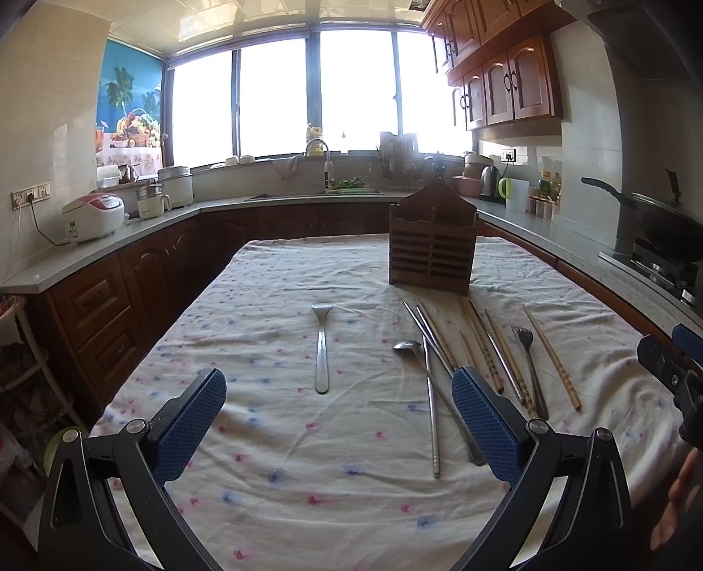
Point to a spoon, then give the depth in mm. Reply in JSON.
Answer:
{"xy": [410, 347], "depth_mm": 303}

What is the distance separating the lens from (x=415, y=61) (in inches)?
65.52

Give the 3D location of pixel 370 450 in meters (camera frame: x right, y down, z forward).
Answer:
(0.016, 0.127, 0.186)

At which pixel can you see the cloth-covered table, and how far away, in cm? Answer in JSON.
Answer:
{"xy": [278, 465], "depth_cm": 17.0}

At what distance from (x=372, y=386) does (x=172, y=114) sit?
8.818ft

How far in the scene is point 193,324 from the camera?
0.348 meters

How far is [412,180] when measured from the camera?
1732 millimetres

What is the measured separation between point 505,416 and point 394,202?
1446mm

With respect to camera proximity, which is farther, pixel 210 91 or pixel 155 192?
pixel 210 91

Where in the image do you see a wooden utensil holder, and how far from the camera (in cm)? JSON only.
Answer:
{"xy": [433, 246], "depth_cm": 43.0}

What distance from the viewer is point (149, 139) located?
5.072ft

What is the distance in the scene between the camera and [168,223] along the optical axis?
1.106m

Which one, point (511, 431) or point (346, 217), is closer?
point (511, 431)

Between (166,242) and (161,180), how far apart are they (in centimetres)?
72.9

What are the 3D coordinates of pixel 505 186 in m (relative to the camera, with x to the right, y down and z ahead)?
(0.748, -0.476, 1.127)

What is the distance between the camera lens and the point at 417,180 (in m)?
1.737

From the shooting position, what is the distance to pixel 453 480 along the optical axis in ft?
0.504

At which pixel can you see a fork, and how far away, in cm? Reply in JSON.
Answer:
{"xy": [529, 367], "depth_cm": 26.1}

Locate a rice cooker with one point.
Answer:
(94,217)

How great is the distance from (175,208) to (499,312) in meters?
1.876

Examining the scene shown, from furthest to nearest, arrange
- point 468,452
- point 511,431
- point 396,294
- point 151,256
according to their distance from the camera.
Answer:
1. point 151,256
2. point 396,294
3. point 468,452
4. point 511,431

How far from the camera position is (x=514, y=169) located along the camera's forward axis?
4.828ft
